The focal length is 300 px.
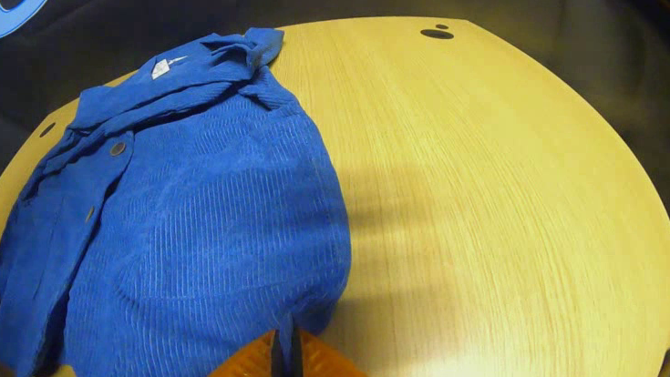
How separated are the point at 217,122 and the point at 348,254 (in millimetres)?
197

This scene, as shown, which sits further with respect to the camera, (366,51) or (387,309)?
(366,51)

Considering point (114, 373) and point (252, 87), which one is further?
point (252, 87)

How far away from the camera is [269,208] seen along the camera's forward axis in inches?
7.20

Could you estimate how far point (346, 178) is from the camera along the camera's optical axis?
206 millimetres

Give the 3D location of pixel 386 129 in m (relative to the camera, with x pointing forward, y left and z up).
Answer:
(0.239, -0.044, 0.056)

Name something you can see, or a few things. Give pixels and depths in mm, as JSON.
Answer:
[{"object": "table", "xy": [499, 200], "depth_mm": 179}]

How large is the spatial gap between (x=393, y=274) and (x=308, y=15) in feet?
1.865

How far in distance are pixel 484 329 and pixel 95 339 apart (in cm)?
24.1

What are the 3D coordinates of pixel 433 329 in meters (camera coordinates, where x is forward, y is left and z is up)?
(0.129, -0.055, -0.079)

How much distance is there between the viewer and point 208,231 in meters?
0.173

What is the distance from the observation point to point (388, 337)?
0.129 meters

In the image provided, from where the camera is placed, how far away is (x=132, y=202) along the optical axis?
20.1 cm

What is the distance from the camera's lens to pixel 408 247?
163 millimetres

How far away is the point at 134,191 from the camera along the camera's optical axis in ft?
0.693

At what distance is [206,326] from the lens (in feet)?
0.429

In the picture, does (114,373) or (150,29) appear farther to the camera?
(150,29)

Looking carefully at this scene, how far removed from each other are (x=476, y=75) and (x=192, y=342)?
404 mm
